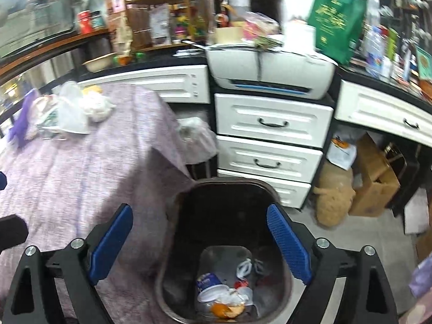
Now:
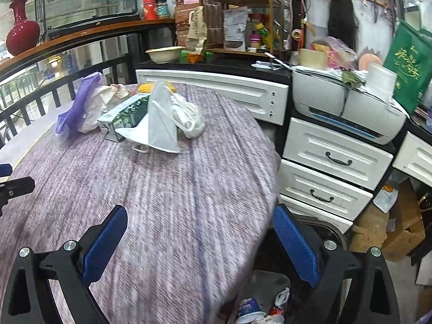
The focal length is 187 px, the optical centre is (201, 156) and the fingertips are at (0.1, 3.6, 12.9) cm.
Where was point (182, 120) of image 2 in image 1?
[84, 107]
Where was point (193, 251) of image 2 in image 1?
[77, 193]
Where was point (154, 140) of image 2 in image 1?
[62, 124]
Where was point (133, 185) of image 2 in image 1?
[53, 162]
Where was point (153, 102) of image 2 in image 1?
[60, 97]
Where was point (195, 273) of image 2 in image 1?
[74, 207]
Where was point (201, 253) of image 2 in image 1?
[81, 193]
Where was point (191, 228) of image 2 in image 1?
[80, 178]
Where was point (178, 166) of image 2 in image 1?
[84, 142]
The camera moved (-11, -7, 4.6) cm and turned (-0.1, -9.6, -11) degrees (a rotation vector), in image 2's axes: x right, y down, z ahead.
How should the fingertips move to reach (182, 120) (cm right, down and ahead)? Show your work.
In image 1: (84, 107)
Lens distortion: too large to triangulate
Depth by eye: about 27.3 cm
Right of the camera = (x - centre x) * depth / focal length = (182 - 201) * 27.3 / 187 = -2.8 cm
Down from the camera = (y - centre y) * depth / focal length = (120 - 156) * 27.3 / 187 = -5.3 cm
Offset = (right, down, depth) - fingertips = (-2.8, -5.3, 27.3) - (0.1, 3.6, 12.9) = (-2.9, -8.9, 14.4) cm
If I closed now, would that point be between the fingertips? no
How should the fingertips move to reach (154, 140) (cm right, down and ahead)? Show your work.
In image 1: (62, 124)
Lens distortion: too large to triangulate
Depth by eye: about 22.9 cm
Right of the camera = (x - centre x) * depth / focal length = (154 - 201) * 22.9 / 187 = -5.8 cm
Down from the camera = (y - centre y) * depth / focal length = (140 - 156) * 22.9 / 187 = -2.0 cm
Offset = (right, down, depth) - fingertips = (-5.8, -2.0, 22.9) - (0.1, 3.6, 12.9) = (-5.9, -5.6, 10.0) cm
If I closed now, would that point be between the fingertips? no
